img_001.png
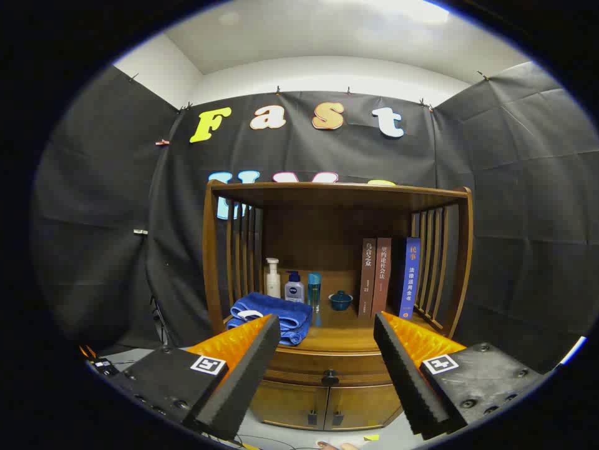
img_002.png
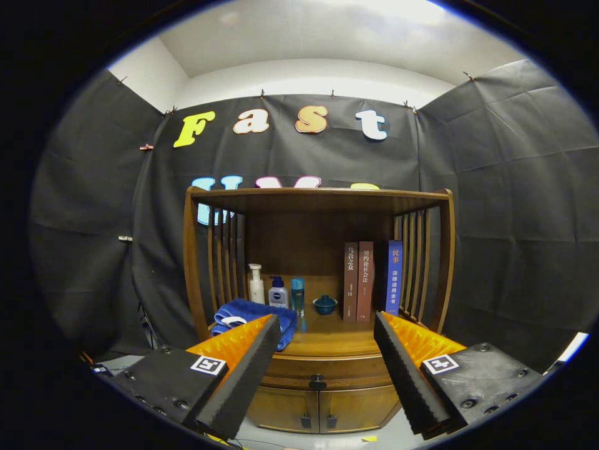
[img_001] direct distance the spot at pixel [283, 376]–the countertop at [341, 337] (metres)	0.202
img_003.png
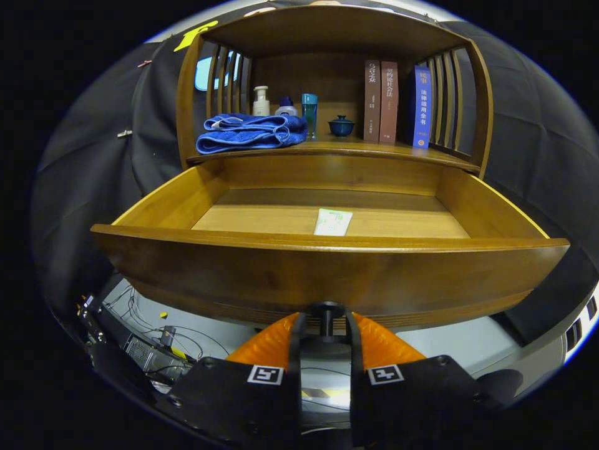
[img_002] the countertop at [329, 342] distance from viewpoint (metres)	0.425
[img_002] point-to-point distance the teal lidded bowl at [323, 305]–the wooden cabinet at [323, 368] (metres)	0.255
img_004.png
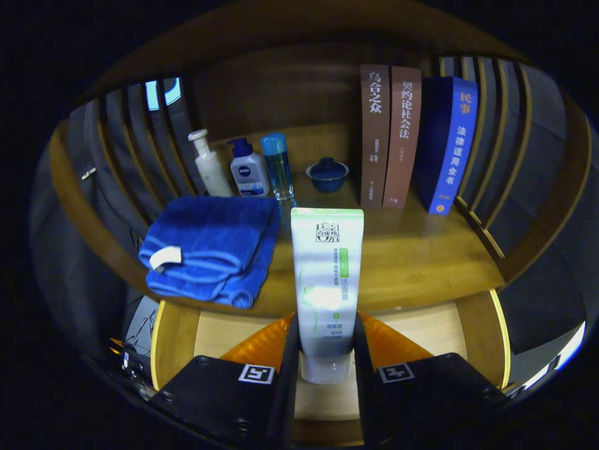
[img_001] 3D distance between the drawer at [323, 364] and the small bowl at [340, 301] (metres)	0.258
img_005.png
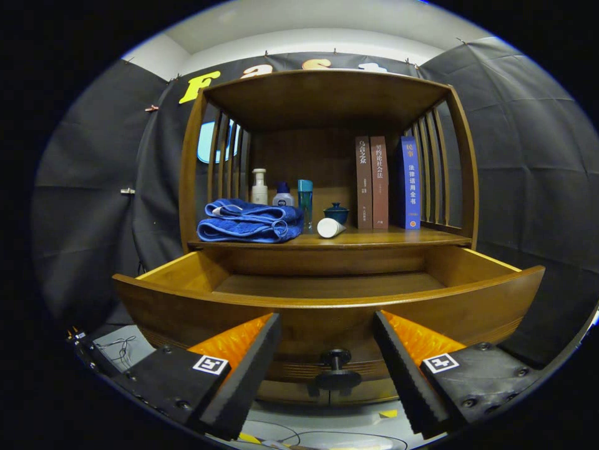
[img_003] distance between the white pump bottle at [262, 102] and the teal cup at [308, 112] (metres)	0.140
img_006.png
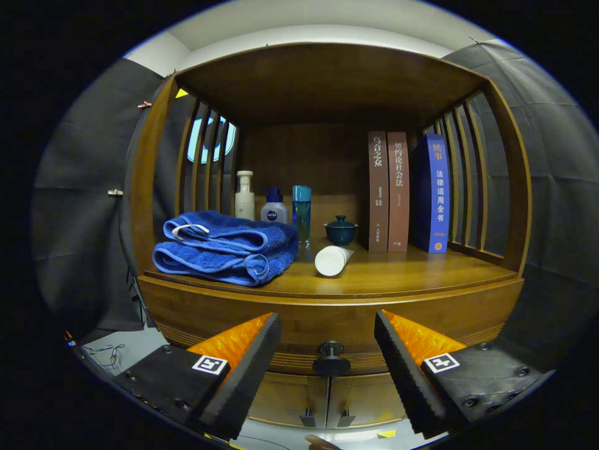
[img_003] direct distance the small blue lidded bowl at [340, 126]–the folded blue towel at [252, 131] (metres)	0.263
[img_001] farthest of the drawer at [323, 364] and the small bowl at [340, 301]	small bowl
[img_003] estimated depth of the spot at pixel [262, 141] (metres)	0.315
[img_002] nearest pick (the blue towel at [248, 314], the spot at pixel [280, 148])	blue towel at [248, 314]
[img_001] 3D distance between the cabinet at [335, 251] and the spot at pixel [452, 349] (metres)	0.678
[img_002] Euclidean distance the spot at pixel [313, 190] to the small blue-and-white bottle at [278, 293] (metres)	0.408
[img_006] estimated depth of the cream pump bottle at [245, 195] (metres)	0.446
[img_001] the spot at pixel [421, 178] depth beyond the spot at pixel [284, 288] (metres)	0.315
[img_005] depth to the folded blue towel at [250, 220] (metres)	0.365
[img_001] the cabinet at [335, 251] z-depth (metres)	0.736
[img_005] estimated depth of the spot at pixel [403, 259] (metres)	0.427
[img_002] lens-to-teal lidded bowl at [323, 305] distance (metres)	0.591
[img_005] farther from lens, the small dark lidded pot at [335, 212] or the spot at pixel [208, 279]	small dark lidded pot at [335, 212]
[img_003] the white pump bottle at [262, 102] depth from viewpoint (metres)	0.457
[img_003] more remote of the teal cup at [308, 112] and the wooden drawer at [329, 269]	teal cup
